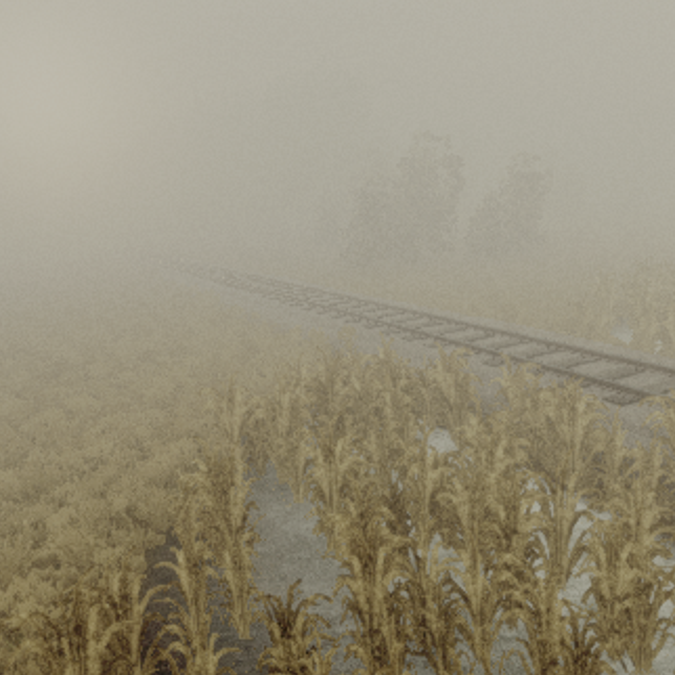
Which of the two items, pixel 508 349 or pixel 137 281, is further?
pixel 137 281

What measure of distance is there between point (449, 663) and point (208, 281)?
106ft

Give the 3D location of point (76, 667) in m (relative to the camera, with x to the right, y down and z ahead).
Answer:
(-2.30, 2.90, 5.88)

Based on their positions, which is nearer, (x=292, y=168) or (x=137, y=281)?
(x=137, y=281)

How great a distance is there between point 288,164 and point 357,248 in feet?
95.2

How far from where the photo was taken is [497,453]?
376 inches

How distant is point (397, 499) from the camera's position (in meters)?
8.90

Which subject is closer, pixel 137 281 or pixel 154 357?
pixel 154 357

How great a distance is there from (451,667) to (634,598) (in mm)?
1932

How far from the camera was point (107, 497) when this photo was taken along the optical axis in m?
11.0

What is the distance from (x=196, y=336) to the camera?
2315 centimetres

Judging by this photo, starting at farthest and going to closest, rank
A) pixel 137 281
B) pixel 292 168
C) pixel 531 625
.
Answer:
pixel 292 168 → pixel 137 281 → pixel 531 625

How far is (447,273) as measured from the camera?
34.0m

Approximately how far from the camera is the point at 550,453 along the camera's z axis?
11210 millimetres

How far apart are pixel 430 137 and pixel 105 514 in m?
31.7

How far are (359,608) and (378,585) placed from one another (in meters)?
0.34

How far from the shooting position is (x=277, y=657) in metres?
6.20

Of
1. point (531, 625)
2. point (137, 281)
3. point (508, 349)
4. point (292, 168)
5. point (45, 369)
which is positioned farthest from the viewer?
point (292, 168)

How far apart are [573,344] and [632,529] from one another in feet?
28.8

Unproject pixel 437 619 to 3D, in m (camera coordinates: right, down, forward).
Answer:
(1.00, 2.84, 6.85)
